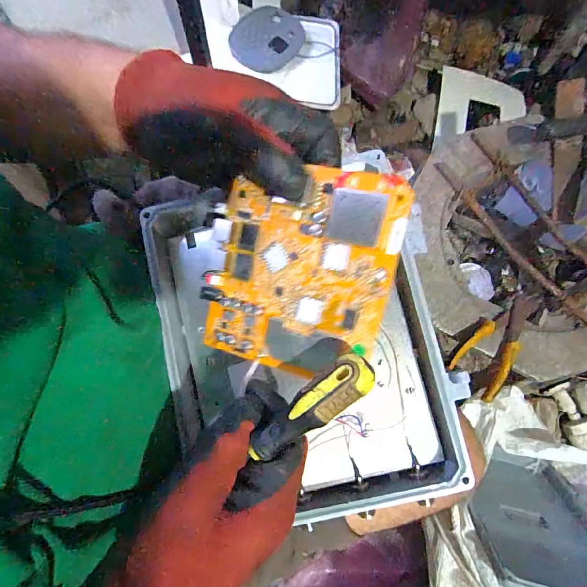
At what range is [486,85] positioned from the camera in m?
0.983

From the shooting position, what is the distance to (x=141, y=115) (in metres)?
0.231

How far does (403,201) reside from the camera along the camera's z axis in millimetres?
217

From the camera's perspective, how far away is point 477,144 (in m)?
0.590

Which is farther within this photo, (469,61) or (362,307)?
(469,61)

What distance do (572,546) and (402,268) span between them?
53.6 cm

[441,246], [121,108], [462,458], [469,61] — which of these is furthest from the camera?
[469,61]

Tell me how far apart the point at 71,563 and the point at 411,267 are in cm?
30.0

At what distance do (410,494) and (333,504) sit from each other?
0.194 feet

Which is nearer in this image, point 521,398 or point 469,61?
point 521,398

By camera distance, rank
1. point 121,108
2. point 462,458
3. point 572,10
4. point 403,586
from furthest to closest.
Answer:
point 572,10, point 403,586, point 462,458, point 121,108

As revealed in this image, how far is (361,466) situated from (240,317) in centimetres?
16.0

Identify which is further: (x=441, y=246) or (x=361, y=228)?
(x=441, y=246)

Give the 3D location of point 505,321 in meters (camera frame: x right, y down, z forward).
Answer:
(0.304, 0.043, 0.510)

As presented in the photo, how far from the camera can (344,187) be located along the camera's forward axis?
22.9cm

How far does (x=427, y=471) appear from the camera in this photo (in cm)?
27.8

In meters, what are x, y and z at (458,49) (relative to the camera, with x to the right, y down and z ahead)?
(0.500, -0.726, 1.158)

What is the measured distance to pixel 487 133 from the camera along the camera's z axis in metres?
0.586

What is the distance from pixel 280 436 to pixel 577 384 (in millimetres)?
845

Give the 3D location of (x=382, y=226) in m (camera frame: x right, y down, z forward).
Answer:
(0.054, -0.039, 0.221)

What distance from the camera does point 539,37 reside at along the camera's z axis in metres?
1.050

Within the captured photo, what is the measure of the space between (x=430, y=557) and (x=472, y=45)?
1328mm

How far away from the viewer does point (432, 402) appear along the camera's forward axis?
0.952 ft
